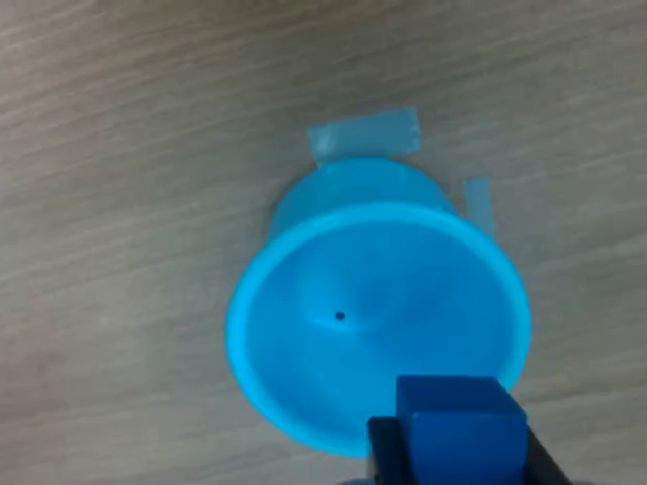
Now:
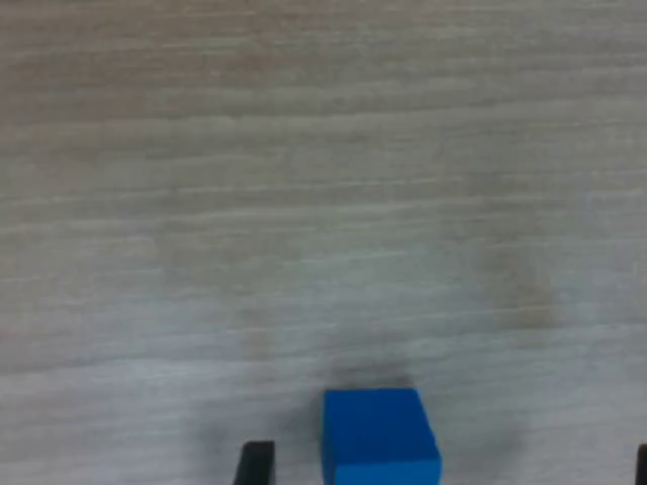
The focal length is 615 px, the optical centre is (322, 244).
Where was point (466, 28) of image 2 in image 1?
out of view
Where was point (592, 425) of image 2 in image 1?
out of view
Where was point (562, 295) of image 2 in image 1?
out of view
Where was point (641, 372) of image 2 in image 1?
out of view
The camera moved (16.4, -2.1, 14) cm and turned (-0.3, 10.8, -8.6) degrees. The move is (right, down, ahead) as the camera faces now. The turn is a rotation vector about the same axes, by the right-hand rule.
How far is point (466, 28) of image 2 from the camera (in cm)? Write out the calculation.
In image 1: out of view, so can't triangulate
Depth by eye ≈ 12.6 cm
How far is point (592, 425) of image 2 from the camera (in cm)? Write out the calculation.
In image 1: out of view, so can't triangulate
Depth by eye ≈ 18.1 cm
